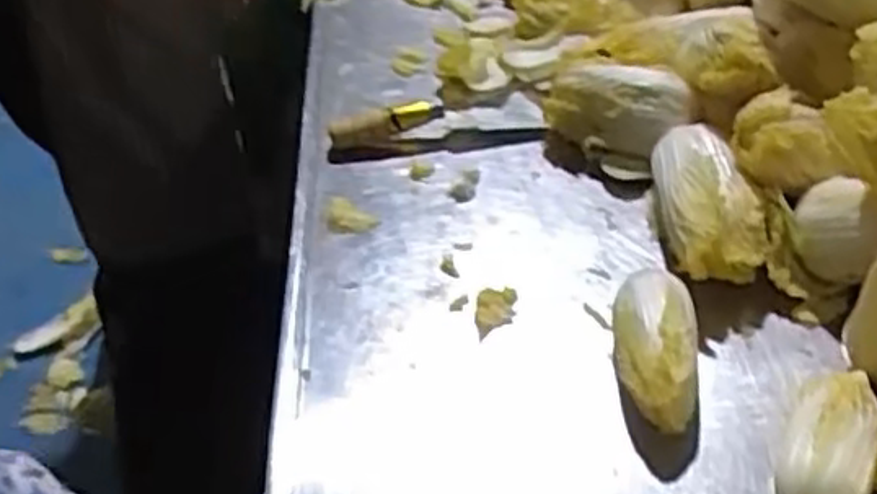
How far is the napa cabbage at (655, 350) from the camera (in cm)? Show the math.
Opposite edges: (659, 268), (659, 432)
Actual size ≈ 10.4 cm
Apparent size = 432 - 268 = 164 px
Focal length ≈ 1030 px
Distance from the camera = focal length * actual size / apparent size = 1030 * 10.4 / 164 = 65.3 cm
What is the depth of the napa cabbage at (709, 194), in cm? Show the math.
Opposite edges: (698, 123), (718, 281)
Actual size ≈ 11.8 cm
Apparent size = sqrt((718 - 698)^2 + (281 - 123)^2) = 159 px
Distance from the camera = focal length * actual size / apparent size = 1030 * 11.8 / 159 = 76.4 cm
